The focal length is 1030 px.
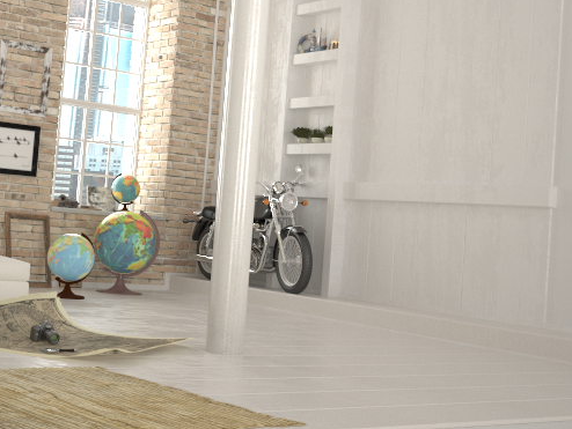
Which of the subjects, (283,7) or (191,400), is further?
(283,7)

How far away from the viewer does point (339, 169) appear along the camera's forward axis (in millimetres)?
10407

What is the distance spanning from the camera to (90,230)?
11.1 meters

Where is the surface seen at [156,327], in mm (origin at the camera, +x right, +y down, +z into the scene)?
(-957, 838, 7629)

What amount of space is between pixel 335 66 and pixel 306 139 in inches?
32.3

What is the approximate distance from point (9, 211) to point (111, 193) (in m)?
1.74

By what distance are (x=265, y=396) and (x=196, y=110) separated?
7340 mm

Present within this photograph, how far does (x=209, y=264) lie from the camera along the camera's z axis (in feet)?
38.2

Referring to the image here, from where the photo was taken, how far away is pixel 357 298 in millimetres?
10235

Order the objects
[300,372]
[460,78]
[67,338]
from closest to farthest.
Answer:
[300,372] < [67,338] < [460,78]

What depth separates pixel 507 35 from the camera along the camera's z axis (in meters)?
9.11

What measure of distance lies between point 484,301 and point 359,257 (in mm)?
1552

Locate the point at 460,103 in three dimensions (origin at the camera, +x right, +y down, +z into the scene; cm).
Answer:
(155, -100, 946)

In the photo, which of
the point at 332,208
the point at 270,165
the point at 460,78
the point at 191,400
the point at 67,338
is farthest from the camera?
the point at 270,165

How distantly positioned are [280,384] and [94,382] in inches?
40.7

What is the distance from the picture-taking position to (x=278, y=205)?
10671 millimetres

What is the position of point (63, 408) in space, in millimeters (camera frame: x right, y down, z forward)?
(-896, 783, 4125)

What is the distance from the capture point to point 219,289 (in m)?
6.43

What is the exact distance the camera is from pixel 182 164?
39.0 feet

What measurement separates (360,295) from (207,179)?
276 centimetres

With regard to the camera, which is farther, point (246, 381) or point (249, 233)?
point (249, 233)

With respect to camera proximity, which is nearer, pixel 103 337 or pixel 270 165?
pixel 103 337

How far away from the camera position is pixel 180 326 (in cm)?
787
